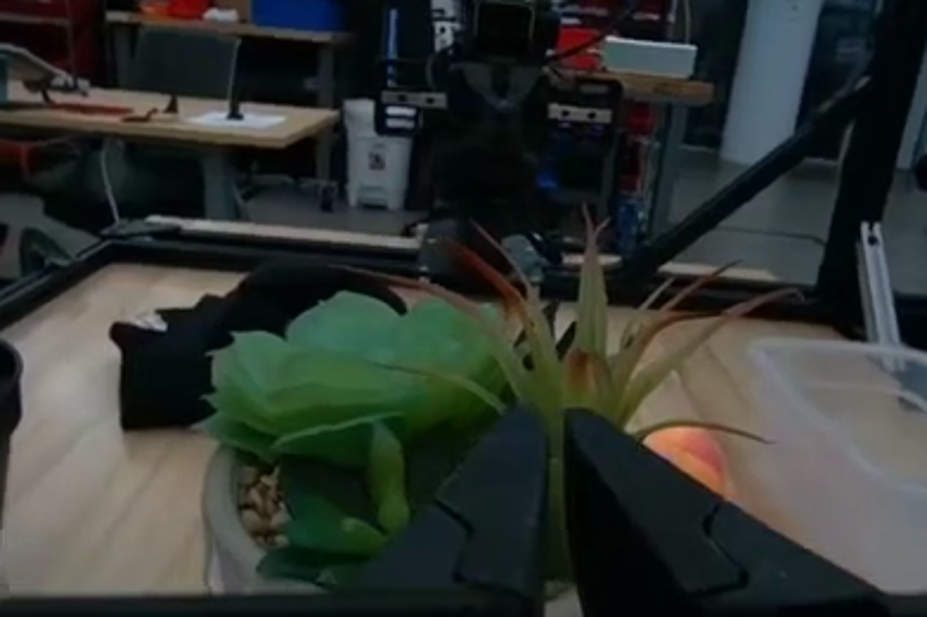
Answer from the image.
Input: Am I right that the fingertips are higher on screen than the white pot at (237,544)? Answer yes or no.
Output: Yes
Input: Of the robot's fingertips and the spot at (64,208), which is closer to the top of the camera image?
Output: The spot at (64,208)
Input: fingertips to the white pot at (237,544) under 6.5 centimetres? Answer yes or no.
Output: No
